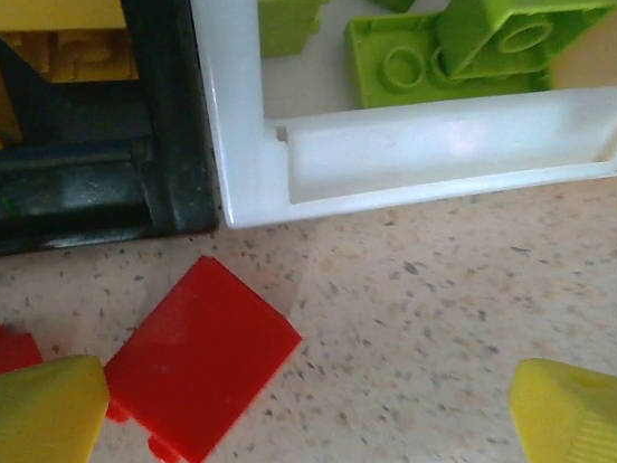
the point at (238, 328) depth value: 10.2 centimetres
the red lego at pixel (202, 358) distance to camera: 10.0 centimetres
the point at (313, 386) z-depth: 13.6 centimetres
the point at (451, 185) range from camera: 11.2 centimetres
the point at (159, 408) or the point at (367, 274) in front: the point at (159, 408)
